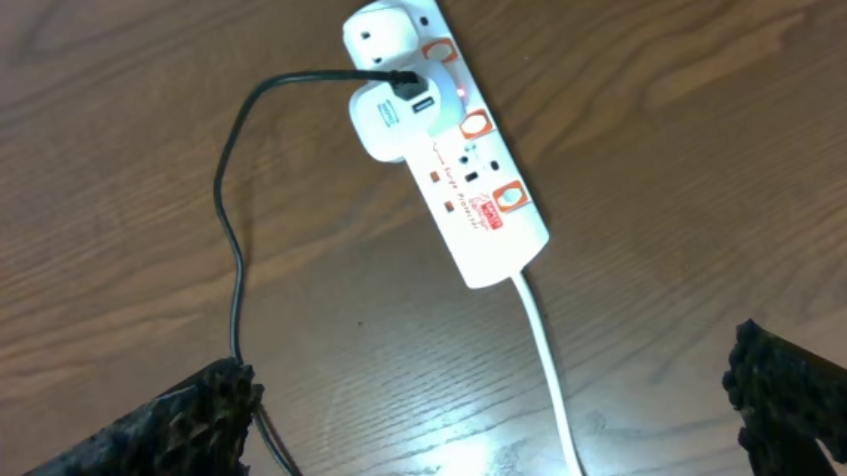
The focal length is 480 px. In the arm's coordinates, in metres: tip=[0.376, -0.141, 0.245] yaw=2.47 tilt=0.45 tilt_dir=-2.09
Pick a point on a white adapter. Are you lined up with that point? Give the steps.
White adapter: pixel (433, 129)
Where the gripper would land: (496, 265)
Error right in the image: about -0.038 m
Error up in the image: about 0.085 m
Image right, in the arm's axes = (cos(yaw), sin(yaw)) = (cos(2.47), sin(2.47)) = (-0.783, 0.622)
Image up, in the arm's axes = (-sin(yaw), cos(yaw)) = (-0.622, -0.783)
Move = error right * image right + error up * image up = -0.038 * (-0.783, 0.622) + 0.085 * (-0.622, -0.783) = (-0.023, -0.090) m
Goal = tip + move = (0.376, -0.141) + (-0.023, -0.090) = (0.353, -0.231) m
Distance to move = sqrt((-0.023)^2 + (-0.090)^2) = 0.093 m
Lined up (within 0.02 m)? 0.093 >= 0.02, so no
